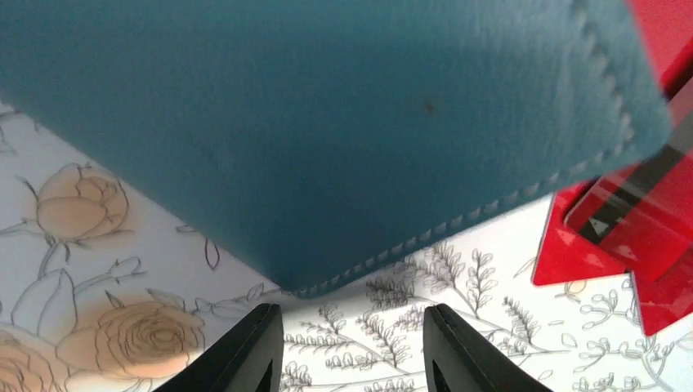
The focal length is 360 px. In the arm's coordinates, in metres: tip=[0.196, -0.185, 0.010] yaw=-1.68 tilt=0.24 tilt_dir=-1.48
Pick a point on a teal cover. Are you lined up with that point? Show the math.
Teal cover: at (335, 126)
Spot straight below the gripper: (349, 307)
Offset right in the picture ≈ -0.004 m
Offset up in the picture ≈ 0.054 m
Picture right, in the arm's axes = (cos(yaw), sin(yaw)) = (cos(-1.68), sin(-1.68)) = (-0.109, -0.994)
Picture up, in the arm's axes = (-sin(yaw), cos(yaw)) = (0.994, -0.109)
Move = offset right × picture right + offset up × picture up = -0.004 × (-0.109, -0.994) + 0.054 × (0.994, -0.109) = (0.054, -0.002) m
New position = tip + move = (0.196, -0.185) + (0.054, -0.002) = (0.250, -0.187) m
Length of the move = √(0.054² + (-0.002)²) = 0.054 m
Lined up (within 0.02 m)? 0.054 ≥ 0.02, so no
